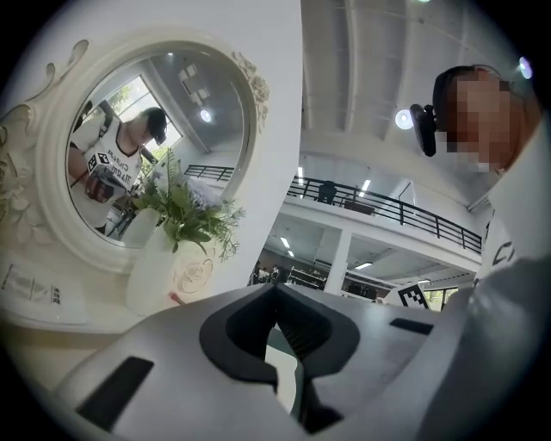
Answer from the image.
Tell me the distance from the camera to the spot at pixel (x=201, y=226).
22.6 centimetres
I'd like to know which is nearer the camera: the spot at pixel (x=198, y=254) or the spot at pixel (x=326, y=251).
The spot at pixel (x=198, y=254)
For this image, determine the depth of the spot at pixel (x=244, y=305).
7.0 centimetres
